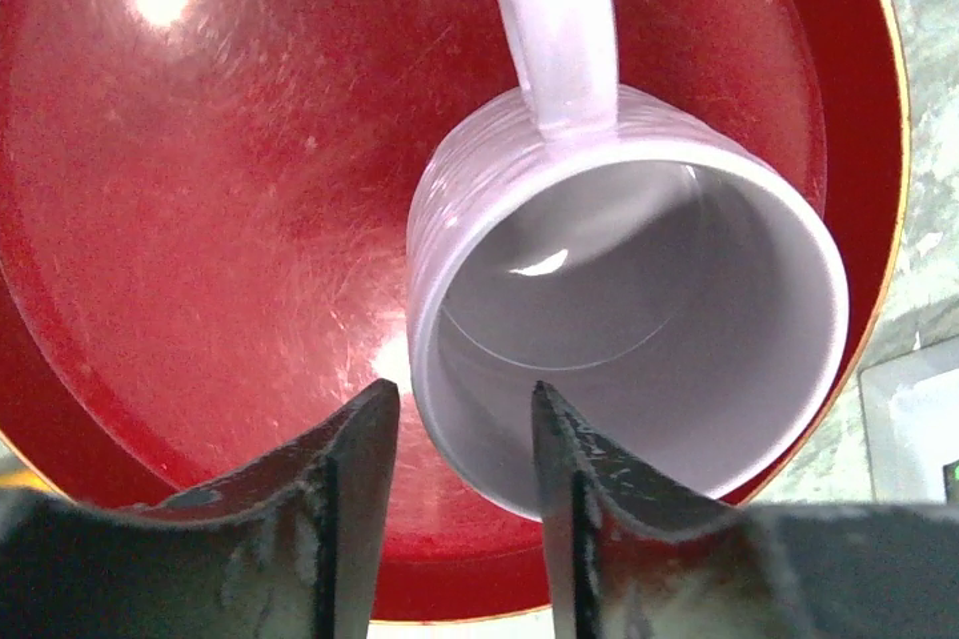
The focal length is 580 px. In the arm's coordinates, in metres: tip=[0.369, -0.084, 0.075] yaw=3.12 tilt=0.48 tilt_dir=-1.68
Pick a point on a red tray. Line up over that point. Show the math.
Red tray: at (184, 159)
Going straight down, the gripper lands at: (463, 390)
Offset right in the image ≈ -0.087 m
Offset up in the image ≈ 0.051 m
Image right, in the arm's axes = (cos(yaw), sin(yaw)) = (cos(3.12), sin(3.12)) = (-1.000, 0.022)
Image up, in the arm's axes = (-sin(yaw), cos(yaw)) = (-0.022, -1.000)
Move = offset right × image right + offset up × image up = -0.087 × (-1.000, 0.022) + 0.051 × (-0.022, -1.000) = (0.086, -0.053) m
Goal = tip + move = (0.369, -0.084) + (0.086, -0.053) = (0.455, -0.137) m
Distance to move = √(0.086² + (-0.053)²) = 0.101 m
Lined up before the move (within 0.02 m)? 0.101 ≥ 0.02, so no
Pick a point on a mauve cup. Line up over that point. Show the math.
Mauve cup: at (628, 276)
Going straight down, the gripper lands at: (463, 390)
Offset right in the image ≈ 0.053 m
Offset up in the image ≈ 0.016 m
Image right, in the arm's axes = (cos(yaw), sin(yaw)) = (cos(3.12), sin(3.12)) = (-1.000, 0.022)
Image up, in the arm's axes = (-sin(yaw), cos(yaw)) = (-0.022, -1.000)
Move = offset right × image right + offset up × image up = 0.053 × (-1.000, 0.022) + 0.016 × (-0.022, -1.000) = (-0.053, -0.015) m
Goal = tip + move = (0.369, -0.084) + (-0.053, -0.015) = (0.316, -0.099) m
Distance to move = √((-0.053)² + (-0.015)²) = 0.055 m
Lined up before the move (within 0.02 m)? 0.055 ≥ 0.02, so no
